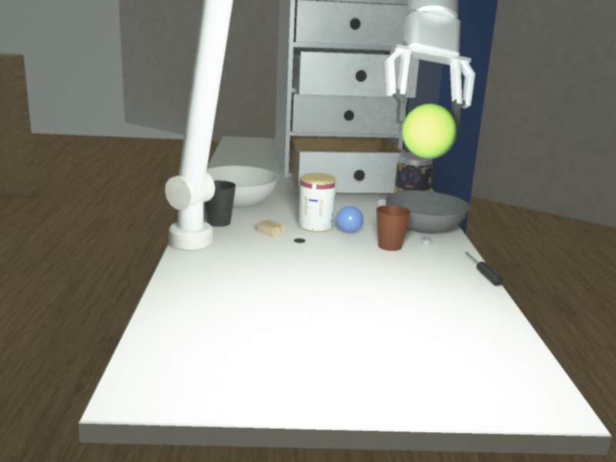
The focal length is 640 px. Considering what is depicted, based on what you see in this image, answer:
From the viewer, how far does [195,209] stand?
1200mm

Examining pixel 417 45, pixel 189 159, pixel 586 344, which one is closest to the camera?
pixel 417 45

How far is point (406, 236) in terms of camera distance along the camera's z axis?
133.7cm

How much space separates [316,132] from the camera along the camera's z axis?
169.3cm

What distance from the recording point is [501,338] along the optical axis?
946 mm

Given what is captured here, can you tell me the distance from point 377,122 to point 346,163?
21.6cm

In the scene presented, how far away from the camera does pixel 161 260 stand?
1.159 meters

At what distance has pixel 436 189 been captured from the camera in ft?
8.141

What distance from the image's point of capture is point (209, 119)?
3.714 feet

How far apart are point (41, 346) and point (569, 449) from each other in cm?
208.5

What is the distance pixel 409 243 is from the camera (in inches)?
51.16

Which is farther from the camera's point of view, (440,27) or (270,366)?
(440,27)

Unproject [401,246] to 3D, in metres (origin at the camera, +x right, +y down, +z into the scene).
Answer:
(0.184, 0.030, 1.264)

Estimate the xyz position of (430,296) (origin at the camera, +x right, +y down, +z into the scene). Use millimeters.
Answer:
(203, 109, 1068)

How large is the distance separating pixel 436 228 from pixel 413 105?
161.5 cm

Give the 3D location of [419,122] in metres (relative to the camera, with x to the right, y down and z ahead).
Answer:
(0.155, -0.151, 0.898)

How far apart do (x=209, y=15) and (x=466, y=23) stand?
1470 mm

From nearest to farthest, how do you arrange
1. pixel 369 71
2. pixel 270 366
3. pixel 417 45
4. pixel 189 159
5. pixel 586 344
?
pixel 270 366
pixel 417 45
pixel 189 159
pixel 369 71
pixel 586 344

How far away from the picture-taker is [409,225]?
4.383 ft

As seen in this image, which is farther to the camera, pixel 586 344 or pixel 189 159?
pixel 586 344

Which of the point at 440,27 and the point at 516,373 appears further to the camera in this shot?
the point at 440,27

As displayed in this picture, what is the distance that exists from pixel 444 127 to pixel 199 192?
1.608 feet

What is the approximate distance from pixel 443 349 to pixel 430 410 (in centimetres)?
15.1
